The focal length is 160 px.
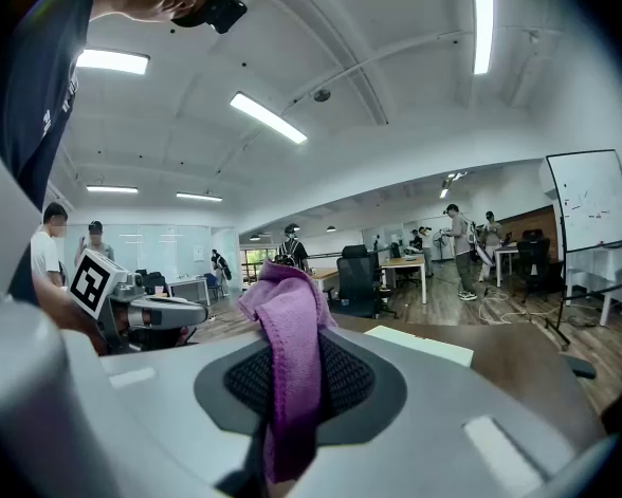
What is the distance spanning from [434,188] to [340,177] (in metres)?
3.85

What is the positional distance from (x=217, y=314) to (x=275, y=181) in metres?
3.79

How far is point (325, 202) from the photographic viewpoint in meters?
3.50

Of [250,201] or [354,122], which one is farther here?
[250,201]

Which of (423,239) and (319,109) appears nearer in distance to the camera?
(319,109)

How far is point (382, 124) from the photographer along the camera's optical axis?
2.57m

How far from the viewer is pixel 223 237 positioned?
541.3 centimetres

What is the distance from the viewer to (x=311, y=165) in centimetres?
359.0

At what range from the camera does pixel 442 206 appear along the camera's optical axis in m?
4.39

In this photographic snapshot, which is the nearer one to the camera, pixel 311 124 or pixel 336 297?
pixel 336 297

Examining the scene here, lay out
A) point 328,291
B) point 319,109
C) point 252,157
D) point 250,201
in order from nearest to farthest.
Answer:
point 328,291 < point 319,109 < point 252,157 < point 250,201

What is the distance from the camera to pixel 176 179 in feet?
11.01

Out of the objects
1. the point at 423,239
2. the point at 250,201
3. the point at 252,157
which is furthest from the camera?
the point at 250,201

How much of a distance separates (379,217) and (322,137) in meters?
2.94

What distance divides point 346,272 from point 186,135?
4.06 m

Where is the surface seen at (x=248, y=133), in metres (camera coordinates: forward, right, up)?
(2.865, -1.342, 2.492)

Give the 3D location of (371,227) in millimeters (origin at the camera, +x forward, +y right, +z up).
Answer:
(4901, 1934, 671)

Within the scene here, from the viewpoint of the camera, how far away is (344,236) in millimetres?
5135

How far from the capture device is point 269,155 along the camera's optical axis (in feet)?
12.15

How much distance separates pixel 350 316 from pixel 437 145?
3.17 meters

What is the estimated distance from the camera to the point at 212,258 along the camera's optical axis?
4738mm

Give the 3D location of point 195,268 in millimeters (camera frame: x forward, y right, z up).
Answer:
(4349, -3641, -608)

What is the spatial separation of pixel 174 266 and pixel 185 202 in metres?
2.03
